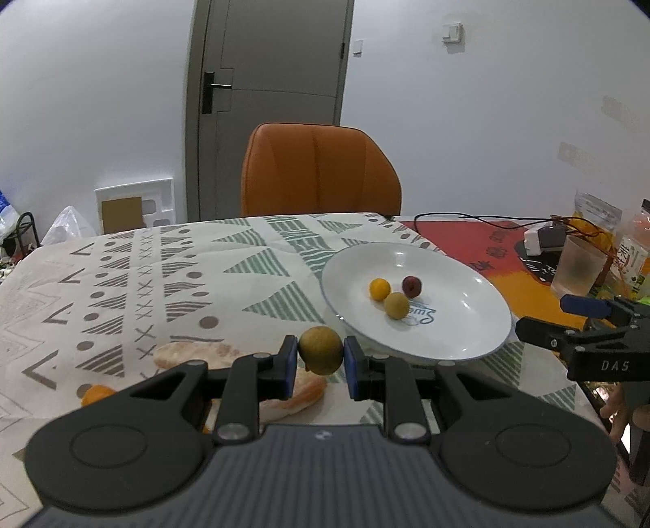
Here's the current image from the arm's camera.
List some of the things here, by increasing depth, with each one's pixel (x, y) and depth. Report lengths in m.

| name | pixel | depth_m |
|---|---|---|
| orange round fruit | [95, 393] | 0.143 |
| orange round fruit | [396, 305] | 0.291 |
| white plate | [458, 314] | 0.313 |
| orange round fruit | [379, 288] | 0.319 |
| dark red round fruit | [411, 285] | 0.329 |
| translucent plastic cup | [580, 264] | 0.343 |
| white power adapter | [549, 236] | 0.499 |
| brown leather chair | [288, 168] | 0.725 |
| gray door | [264, 61] | 1.301 |
| brown cardboard piece | [119, 215] | 1.321 |

